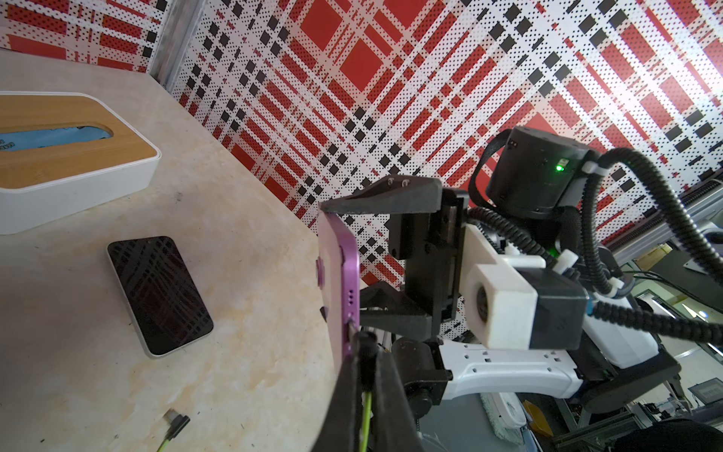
i need the depth for pixel column 645, row 154
Measure in millimetres. Digits only. 493
Quick sanity check: the phone at column 339, row 273 more than 200 mm out from the camera? nope
More than 500 mm between the camera and pixel column 68, row 298? nope
Quick check: how far is the phone at column 339, row 273 from pixel column 68, row 298 in millimetres? Digits only. 329
Is the camera closer to pixel column 384, row 307 than to pixel column 219, row 409? yep
What is the depth value of pixel column 663, row 152 in millimetres? Digits only. 486
